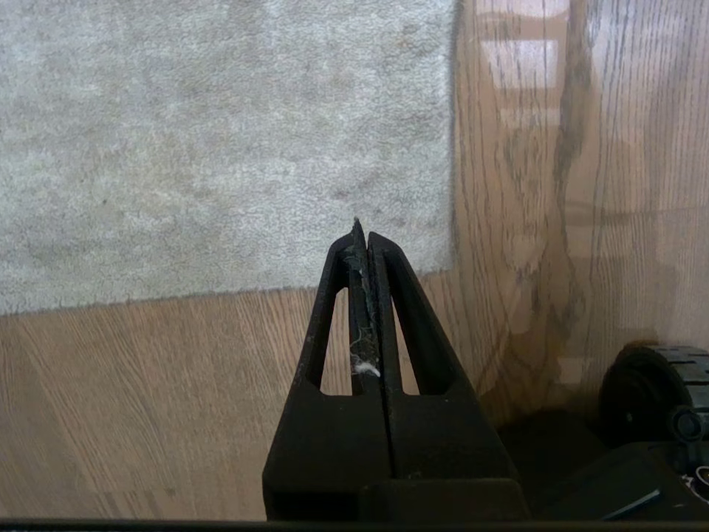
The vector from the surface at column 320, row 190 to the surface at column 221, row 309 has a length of 0.176 m.
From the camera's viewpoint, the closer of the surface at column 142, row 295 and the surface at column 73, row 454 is the surface at column 142, row 295.
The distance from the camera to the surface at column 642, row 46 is 0.433 m.
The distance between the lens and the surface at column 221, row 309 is 0.514 m.
